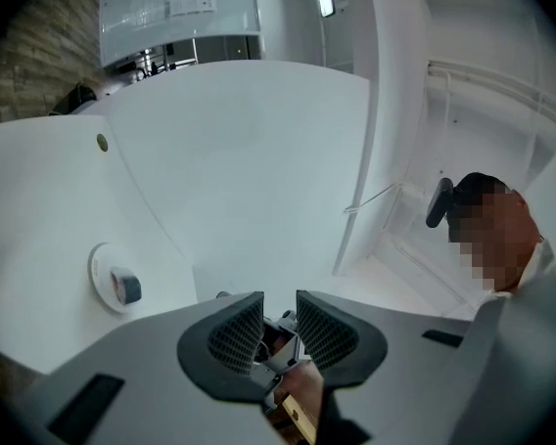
1. Work out how far the spot at [187, 278] is from the camera's viewpoint. Use mm. Roughly is fine. Digits only.
627
2. Work out how far the spot at [405, 293] is from the camera's viewpoint. Use mm. Roughly is fine. Digits only.
1721
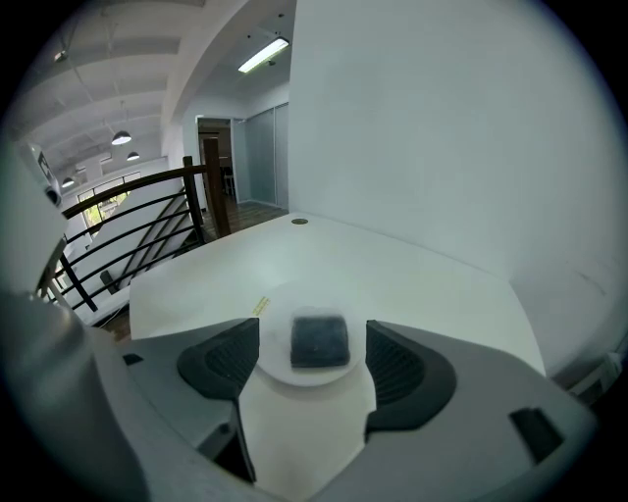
3. Work out how far the spot at [203, 207] is from the camera's viewpoint. Use mm. Roughly is fine. Digits only.
3592
4. Work out how far the spot at [187, 326] is from the camera's viewpoint. Use mm. Roughly is fine. Digits only.
152
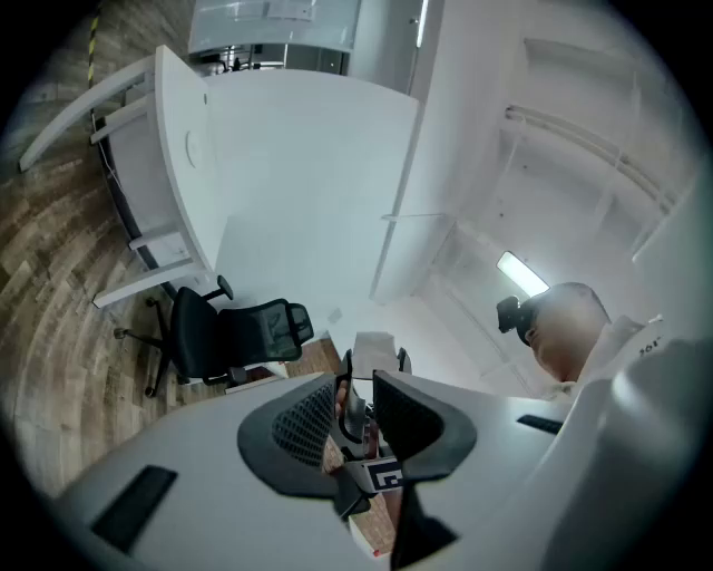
5. Work out how far the spot at [252, 342] is from the camera's viewpoint. Use mm. Roughly is fine. Digits only.
1028
6. Work out how far the spot at [350, 261] is from the camera's viewpoint. Use mm. Roughly is fine. Digits only.
1682
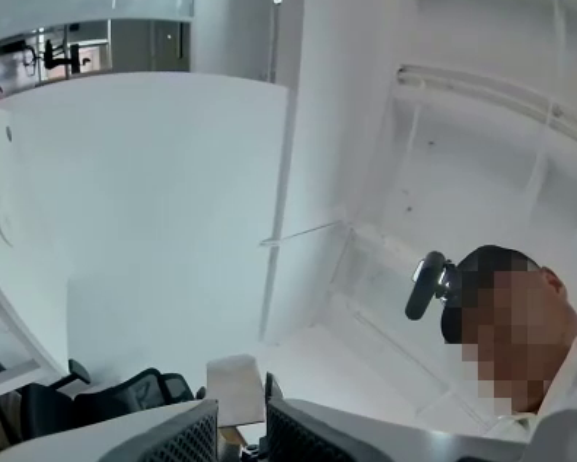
7. Work out how far the spot at [232, 190] is from the camera's viewpoint. Use mm. Roughly is fine. Digits only.
1276
8. Work out how far the spot at [169, 248] is from the camera's viewpoint. Use mm. Roughly is fine. Digits only.
1103
